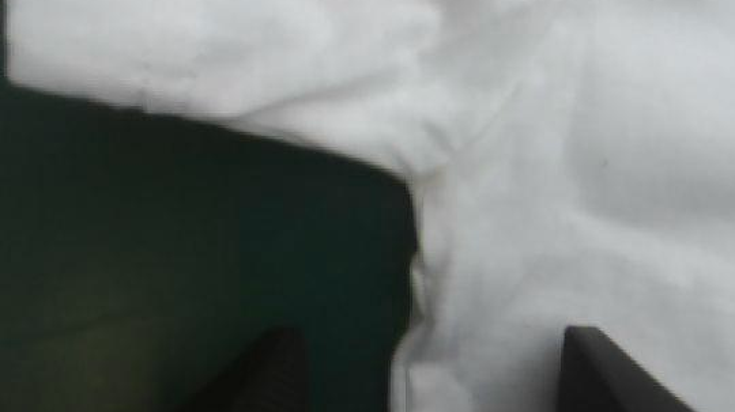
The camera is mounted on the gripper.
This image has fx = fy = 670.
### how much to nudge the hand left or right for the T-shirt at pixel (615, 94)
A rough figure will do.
right: 0.03m

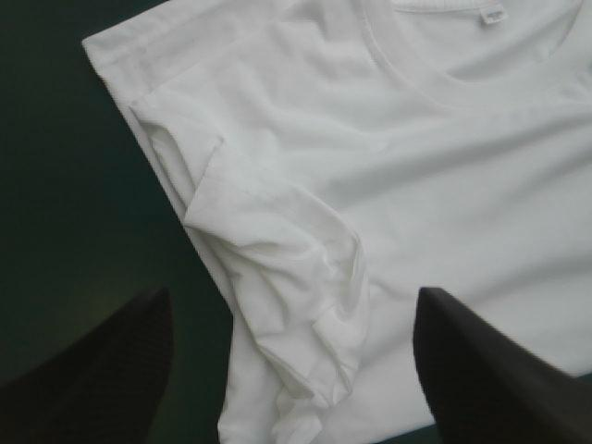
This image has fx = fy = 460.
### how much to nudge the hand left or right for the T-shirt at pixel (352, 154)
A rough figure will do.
right: 0.04m

